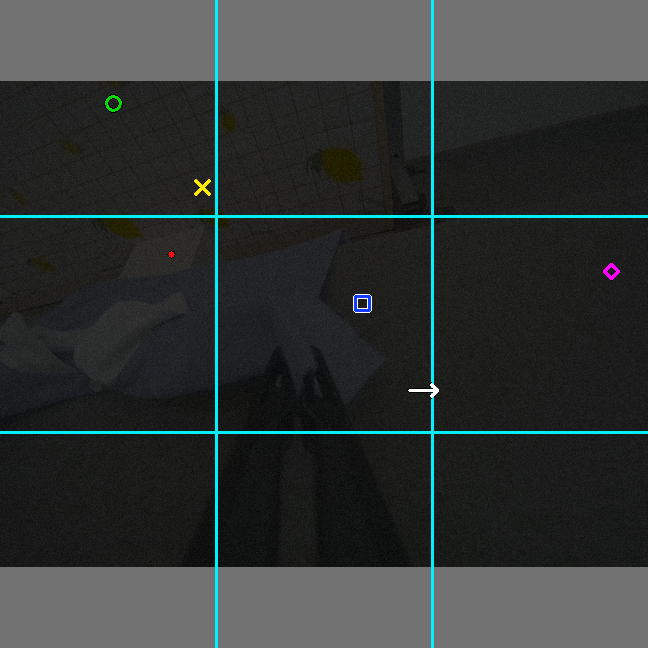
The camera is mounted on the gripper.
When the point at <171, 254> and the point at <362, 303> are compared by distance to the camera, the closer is the point at <362, 303>.
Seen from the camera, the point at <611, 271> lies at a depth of 24 cm.
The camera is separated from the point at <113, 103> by 55 cm.
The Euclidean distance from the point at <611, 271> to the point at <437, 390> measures 15 cm.
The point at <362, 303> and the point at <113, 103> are 63 cm apart.
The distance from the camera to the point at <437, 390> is 21 cm.
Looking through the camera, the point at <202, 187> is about 69 cm away.
